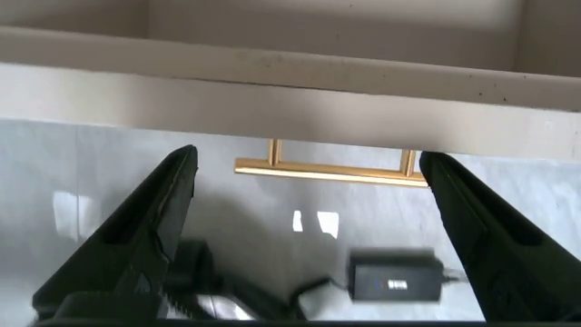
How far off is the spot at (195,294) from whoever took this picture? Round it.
0.44 metres

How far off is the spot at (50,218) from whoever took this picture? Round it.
0.70 metres

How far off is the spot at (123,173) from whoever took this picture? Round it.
0.69 metres

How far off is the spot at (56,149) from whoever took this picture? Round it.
0.69 metres

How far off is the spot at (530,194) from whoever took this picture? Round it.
0.67 metres

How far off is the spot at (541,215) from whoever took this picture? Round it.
0.68 metres

